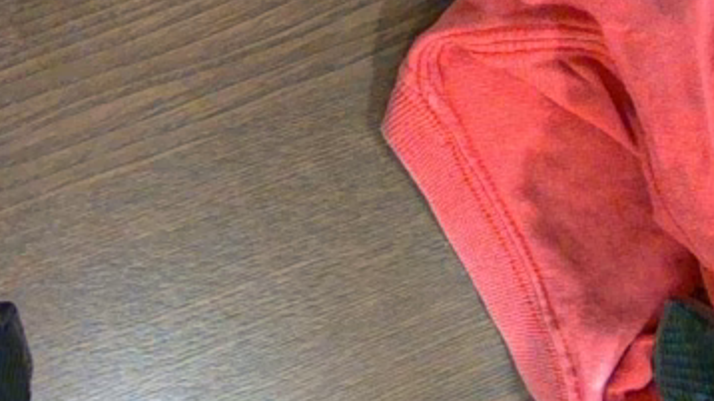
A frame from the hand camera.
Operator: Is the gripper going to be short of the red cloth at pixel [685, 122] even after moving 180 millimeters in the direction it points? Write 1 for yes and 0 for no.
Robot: 0
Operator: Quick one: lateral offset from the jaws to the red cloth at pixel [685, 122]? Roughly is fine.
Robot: Right 99 millimeters
